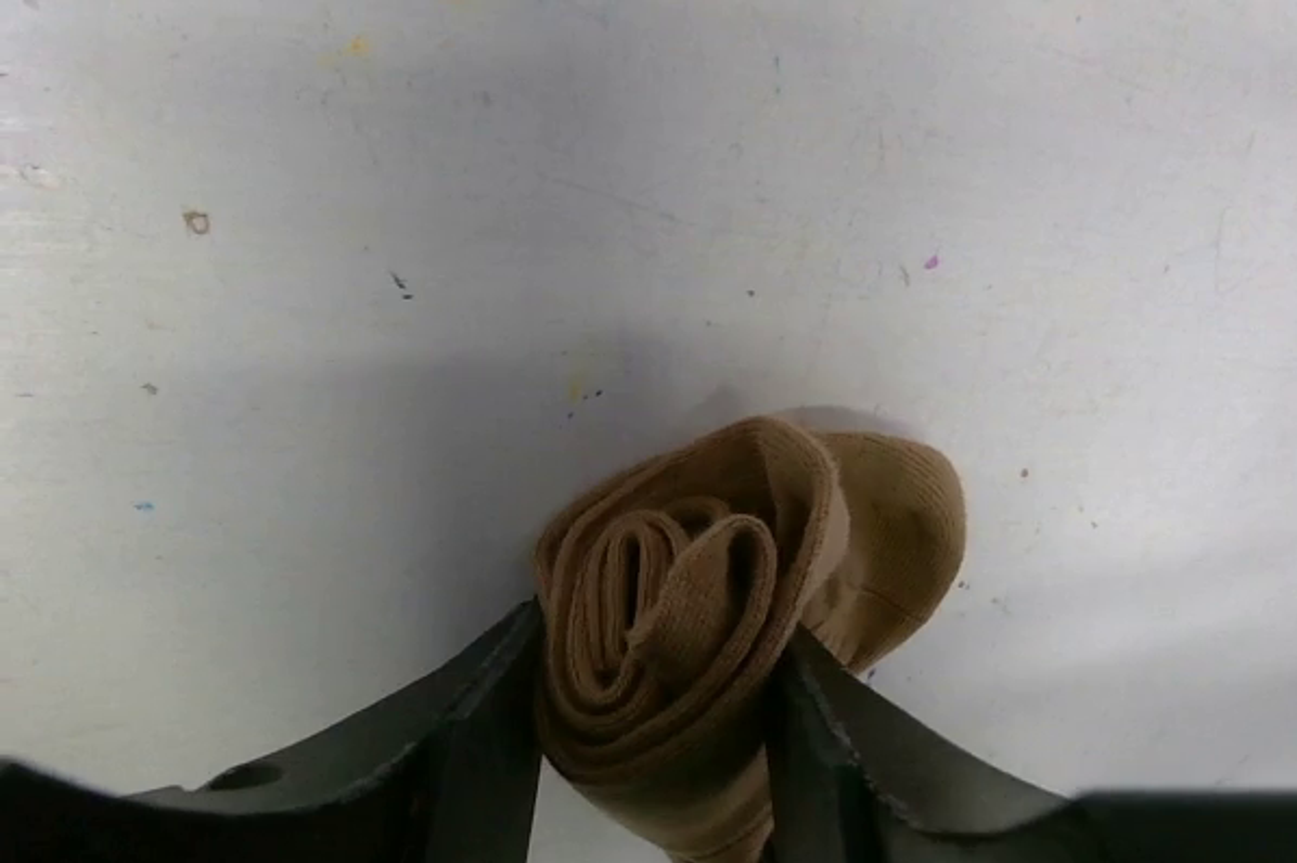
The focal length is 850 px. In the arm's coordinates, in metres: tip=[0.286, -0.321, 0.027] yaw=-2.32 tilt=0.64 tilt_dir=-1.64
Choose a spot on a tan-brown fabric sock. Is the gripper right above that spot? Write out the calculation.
Tan-brown fabric sock: pixel (682, 573)
Going straight down, the gripper lands at: (657, 626)
Gap right in the image: about -0.006 m (measured in the arm's xy plane; from this camera angle, the point appears right of the landing spot)
Gap up in the image: about 0.022 m
Image right, in the arm's axes = (cos(yaw), sin(yaw)) = (cos(-2.32), sin(-2.32)) = (-0.681, -0.732)
Image up, in the arm's axes = (-sin(yaw), cos(yaw)) = (0.732, -0.681)
Move = gap right * image right + gap up * image up = -0.006 * (-0.681, -0.732) + 0.022 * (0.732, -0.681) = (0.020, -0.011) m
Target = tip + move = (0.286, -0.321) + (0.020, -0.011) = (0.306, -0.332) m
Distance to move = sqrt(0.020^2 + (-0.011)^2) = 0.023 m
Lined up (within 0.02 m)? 0.023 >= 0.02, so no
